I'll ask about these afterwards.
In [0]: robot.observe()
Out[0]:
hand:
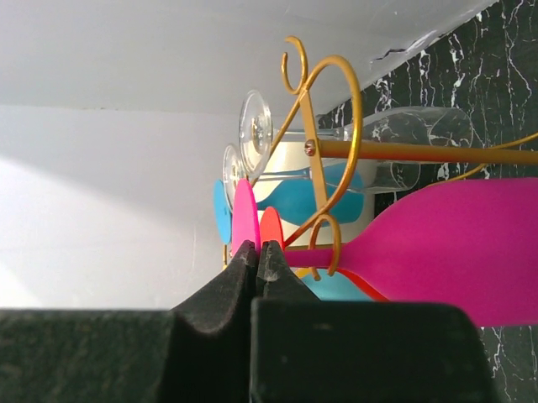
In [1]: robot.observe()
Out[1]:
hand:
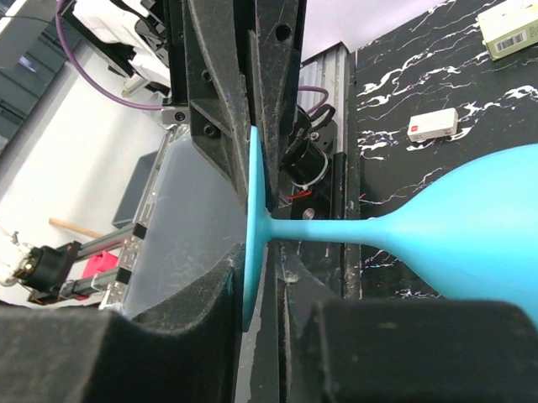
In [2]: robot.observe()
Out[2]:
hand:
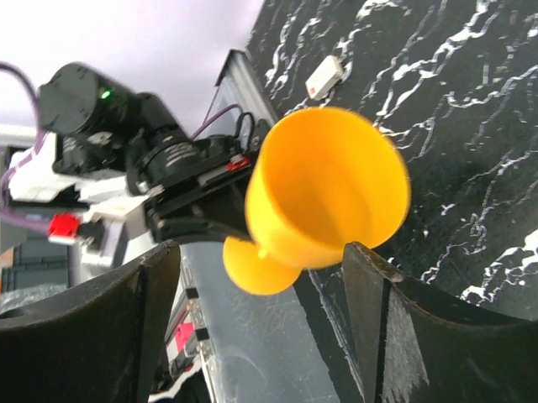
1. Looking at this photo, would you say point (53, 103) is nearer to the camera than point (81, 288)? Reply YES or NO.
NO
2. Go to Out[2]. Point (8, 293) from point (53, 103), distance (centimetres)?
232.4cm
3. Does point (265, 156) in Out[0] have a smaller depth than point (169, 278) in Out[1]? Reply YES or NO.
YES
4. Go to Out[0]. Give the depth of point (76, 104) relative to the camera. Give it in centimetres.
77.7cm
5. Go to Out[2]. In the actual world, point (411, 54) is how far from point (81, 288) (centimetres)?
40.0cm
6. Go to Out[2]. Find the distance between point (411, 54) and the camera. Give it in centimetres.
38.9cm
